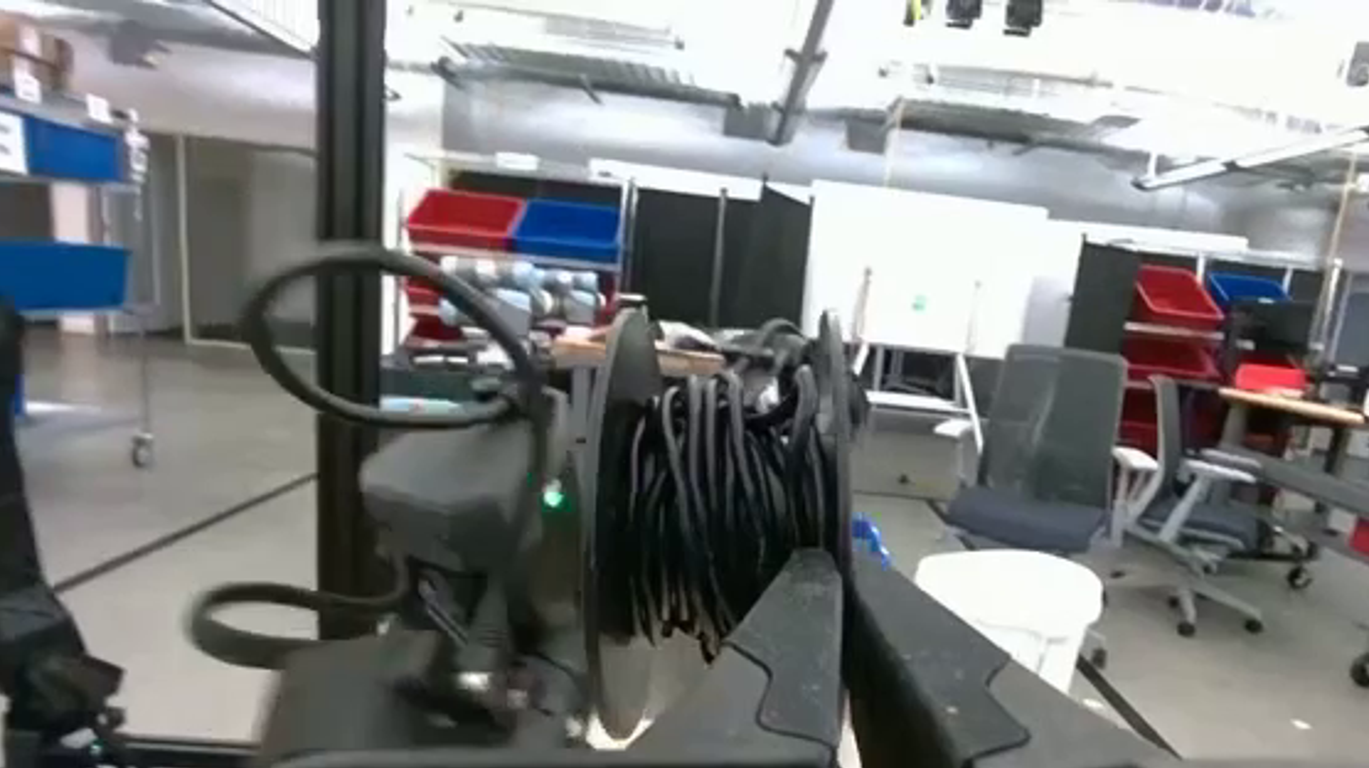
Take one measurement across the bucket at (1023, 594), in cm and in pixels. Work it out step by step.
Real span: about 34.9 cm
Opposite edges: (957, 551), (1084, 636)
Span in the image = sqrt((1084 - 957)^2 + (636 - 551)^2) = 153 px
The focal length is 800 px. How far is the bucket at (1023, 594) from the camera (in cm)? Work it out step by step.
Distance from the camera = focal length * real span / span in the image = 800 * 34.9 / 153 = 182.5 cm
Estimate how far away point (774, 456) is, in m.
0.123
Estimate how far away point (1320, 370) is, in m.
3.693
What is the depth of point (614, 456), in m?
0.122
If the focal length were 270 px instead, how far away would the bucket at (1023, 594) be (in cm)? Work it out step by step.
Distance from the camera = focal length * real span / span in the image = 270 * 34.9 / 153 = 61.6 cm
